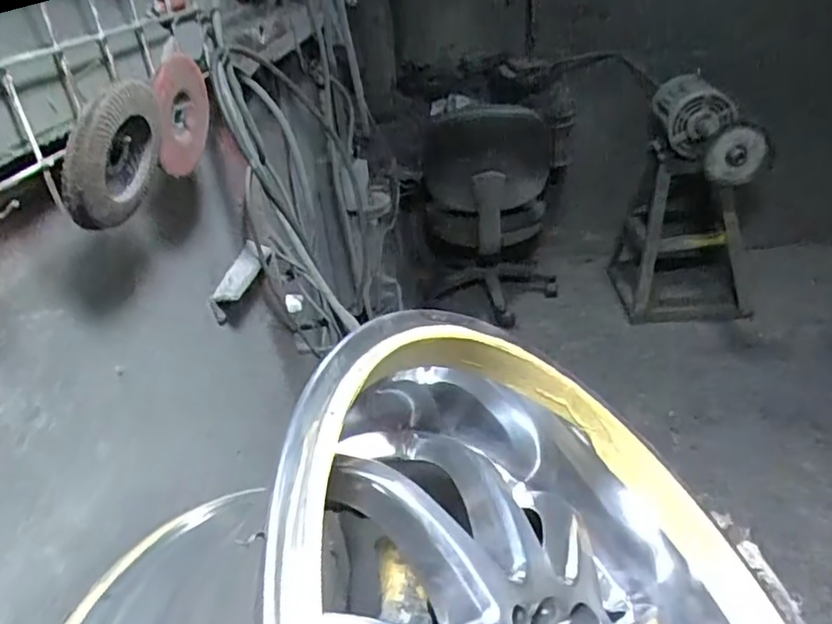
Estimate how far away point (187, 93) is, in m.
0.514
